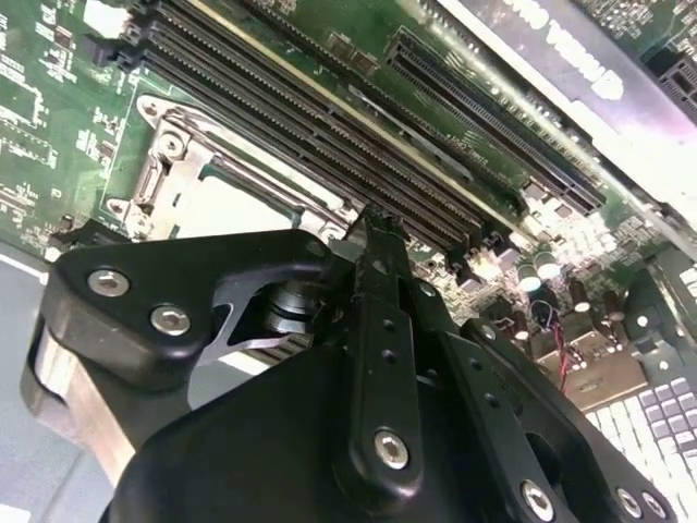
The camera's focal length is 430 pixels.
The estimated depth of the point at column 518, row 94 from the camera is 0.07 metres.
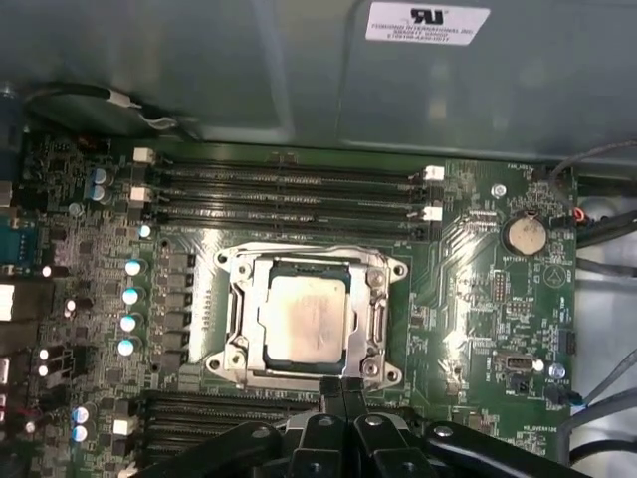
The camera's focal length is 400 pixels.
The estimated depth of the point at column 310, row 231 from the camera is 0.21 metres.
